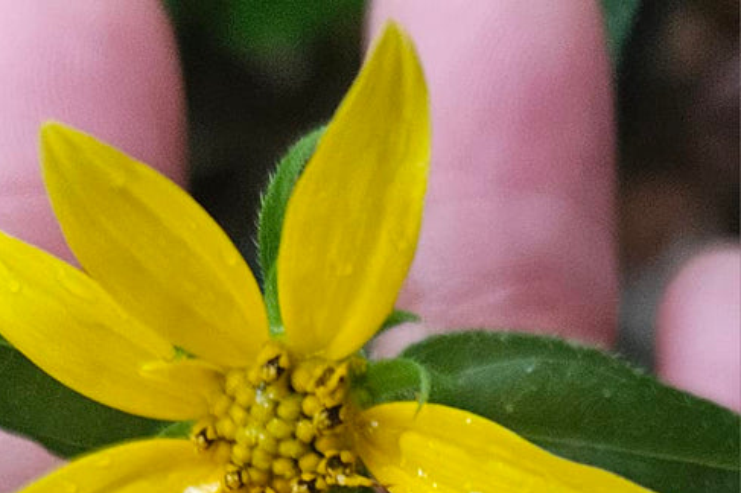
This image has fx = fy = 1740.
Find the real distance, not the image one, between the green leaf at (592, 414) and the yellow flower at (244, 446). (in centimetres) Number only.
2.5
